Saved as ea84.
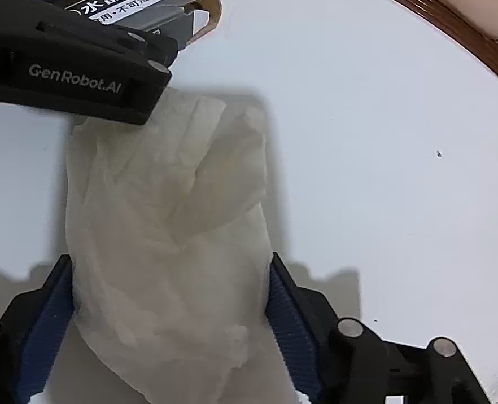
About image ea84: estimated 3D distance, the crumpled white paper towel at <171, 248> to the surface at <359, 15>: 198 mm
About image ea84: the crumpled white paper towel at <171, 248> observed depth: 101 mm
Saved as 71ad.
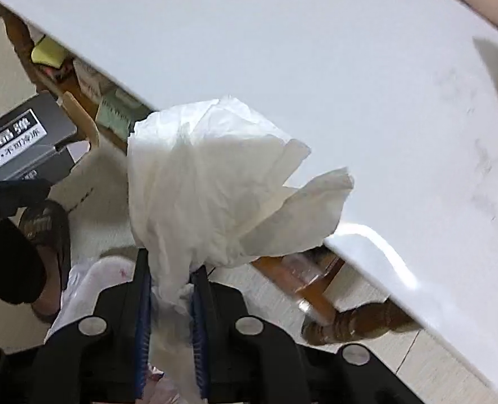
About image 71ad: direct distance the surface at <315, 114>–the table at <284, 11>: 137 mm
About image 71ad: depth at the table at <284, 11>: 320 mm
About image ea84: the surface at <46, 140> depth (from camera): 129 mm
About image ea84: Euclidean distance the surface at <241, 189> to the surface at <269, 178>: 35 mm
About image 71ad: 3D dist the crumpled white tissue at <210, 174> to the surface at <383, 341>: 756 mm
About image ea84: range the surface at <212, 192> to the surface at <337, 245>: 60 mm
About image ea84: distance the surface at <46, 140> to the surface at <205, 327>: 103 mm
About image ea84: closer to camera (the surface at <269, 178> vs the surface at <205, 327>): The surface at <205, 327>
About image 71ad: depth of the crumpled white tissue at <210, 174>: 107 mm
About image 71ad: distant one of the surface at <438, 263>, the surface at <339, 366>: The surface at <438, 263>
